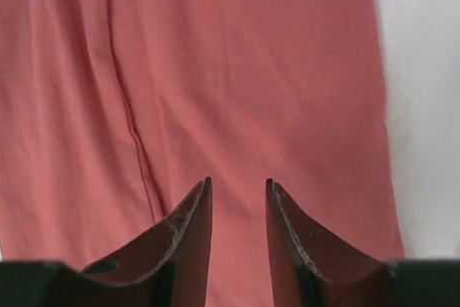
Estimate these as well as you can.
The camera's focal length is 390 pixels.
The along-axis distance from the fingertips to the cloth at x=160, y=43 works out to 9.9 cm.
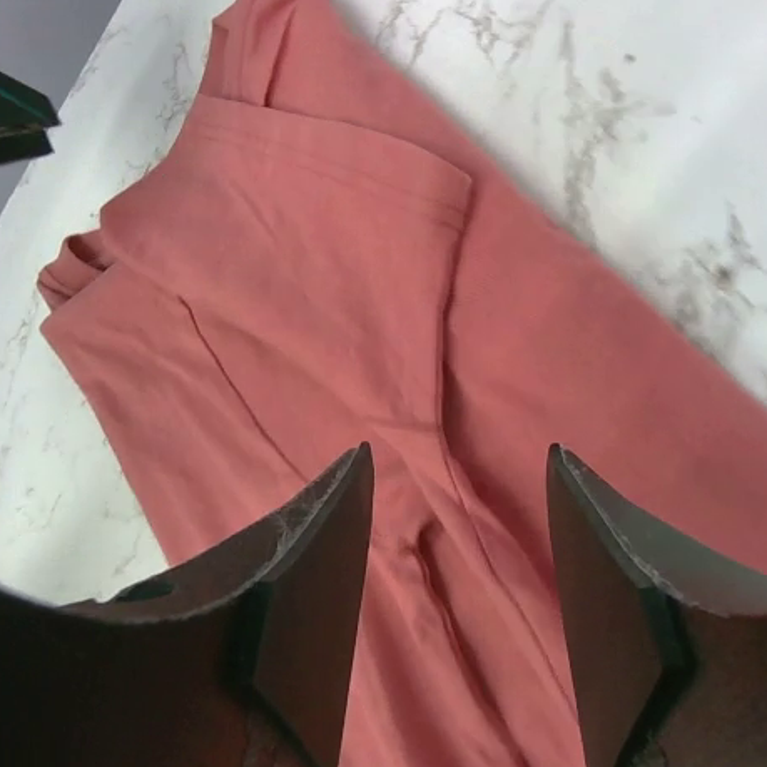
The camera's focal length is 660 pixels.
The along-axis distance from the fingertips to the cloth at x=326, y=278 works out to 13.2 cm.
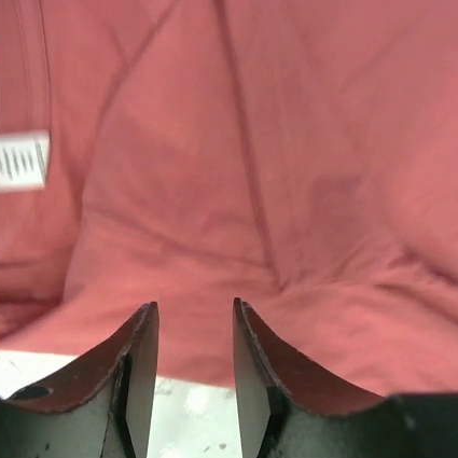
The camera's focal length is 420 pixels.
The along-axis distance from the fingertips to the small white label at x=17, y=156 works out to 10.6 cm.
